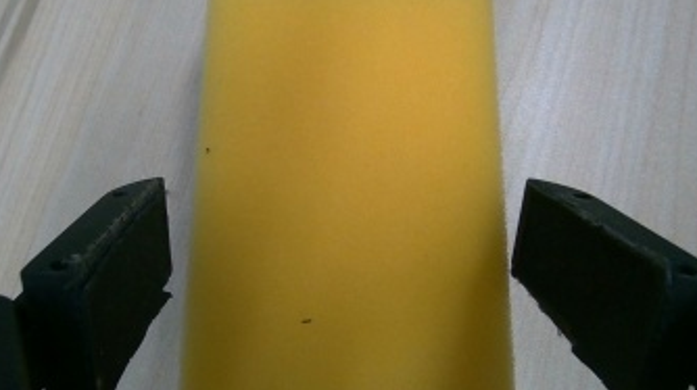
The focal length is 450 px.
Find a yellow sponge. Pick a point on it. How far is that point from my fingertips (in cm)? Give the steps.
Where the fingertips would meet: pixel (341, 205), depth ≈ 11.4 cm
Yellow sponge: pixel (347, 315), depth ≈ 9.5 cm
Forward = object depth − fingertip depth = 9.5 − 11.4 = -1.9 cm
Right of the fingertips ≈ 0.0 cm
Down from the fingertips ≈ 2.2 cm
Distance = √(forward² + right² + down²) = √((-1.9)² + 0.0² + 2.2²) = 2.9 cm
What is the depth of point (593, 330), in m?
0.07
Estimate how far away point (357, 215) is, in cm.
9.8
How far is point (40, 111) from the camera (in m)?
0.14
